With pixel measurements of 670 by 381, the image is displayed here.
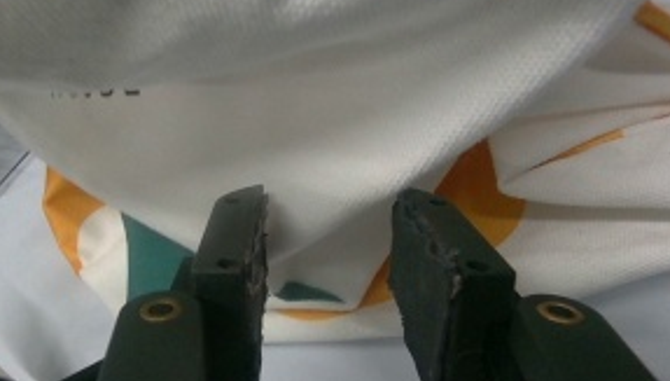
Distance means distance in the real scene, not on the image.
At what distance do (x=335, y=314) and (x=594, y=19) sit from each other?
0.376ft

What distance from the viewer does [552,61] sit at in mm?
89

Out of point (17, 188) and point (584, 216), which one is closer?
point (584, 216)

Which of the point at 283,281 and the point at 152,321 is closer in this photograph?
the point at 152,321

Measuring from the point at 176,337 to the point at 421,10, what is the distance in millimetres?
63

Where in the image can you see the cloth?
[253, 68]

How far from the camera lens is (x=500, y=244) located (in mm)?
169

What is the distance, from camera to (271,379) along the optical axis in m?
0.169

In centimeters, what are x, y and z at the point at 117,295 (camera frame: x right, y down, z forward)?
(-9.0, 4.3, 20.0)

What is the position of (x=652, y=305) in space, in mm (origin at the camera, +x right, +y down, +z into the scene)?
(89, 32, 152)

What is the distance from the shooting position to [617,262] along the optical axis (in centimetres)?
14.8

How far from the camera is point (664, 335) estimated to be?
0.146m

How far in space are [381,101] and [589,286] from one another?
0.296ft

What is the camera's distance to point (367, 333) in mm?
165

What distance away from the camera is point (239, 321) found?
72 mm

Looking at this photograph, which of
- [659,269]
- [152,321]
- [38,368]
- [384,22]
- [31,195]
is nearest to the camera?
[152,321]

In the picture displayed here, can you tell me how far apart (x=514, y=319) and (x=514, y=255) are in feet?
0.324

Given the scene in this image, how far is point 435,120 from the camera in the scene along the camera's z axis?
99 millimetres
